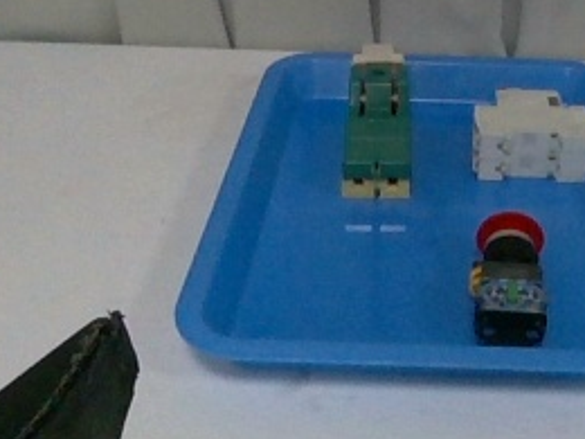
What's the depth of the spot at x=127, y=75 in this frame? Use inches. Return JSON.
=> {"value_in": 28.9}
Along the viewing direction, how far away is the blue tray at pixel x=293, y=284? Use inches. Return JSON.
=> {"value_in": 20.3}
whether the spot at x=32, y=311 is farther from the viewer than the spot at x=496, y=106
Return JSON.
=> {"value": false}
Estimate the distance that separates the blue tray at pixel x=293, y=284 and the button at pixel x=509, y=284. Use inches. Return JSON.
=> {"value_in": 4.9}
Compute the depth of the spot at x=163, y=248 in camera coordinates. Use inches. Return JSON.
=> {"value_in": 21.5}
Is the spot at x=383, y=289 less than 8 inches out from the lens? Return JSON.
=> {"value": false}
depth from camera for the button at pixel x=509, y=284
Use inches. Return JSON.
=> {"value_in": 17.9}
